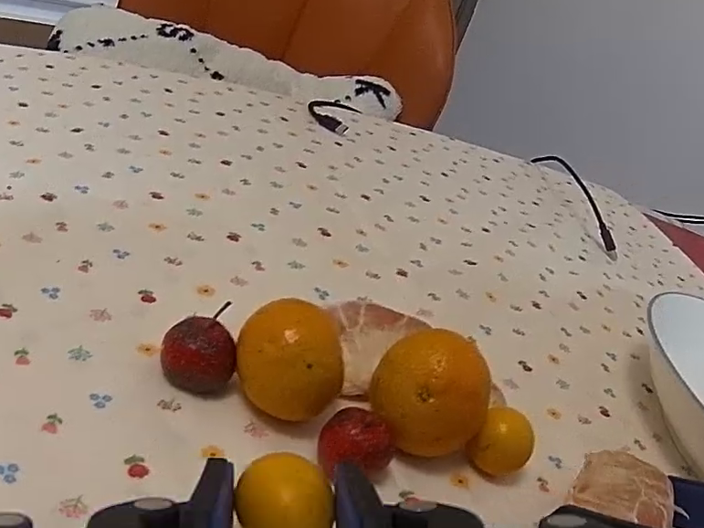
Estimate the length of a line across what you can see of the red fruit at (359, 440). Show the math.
True span ≈ 2.3 cm
Edge pixels: (317, 444), (392, 437)
Span in pixels = sqrt((392 - 317)^2 + (444 - 437)^2) = 75 px
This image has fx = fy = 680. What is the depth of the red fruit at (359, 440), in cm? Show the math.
Depth = focal length * true span / span in pixels = 680 * 2.3 / 75 = 20.9 cm
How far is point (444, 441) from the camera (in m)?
0.219
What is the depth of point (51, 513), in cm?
16.7
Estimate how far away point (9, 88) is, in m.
0.389
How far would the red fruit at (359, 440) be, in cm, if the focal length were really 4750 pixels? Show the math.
Depth = focal length * true span / span in pixels = 4750 * 2.3 / 75 = 145.7 cm
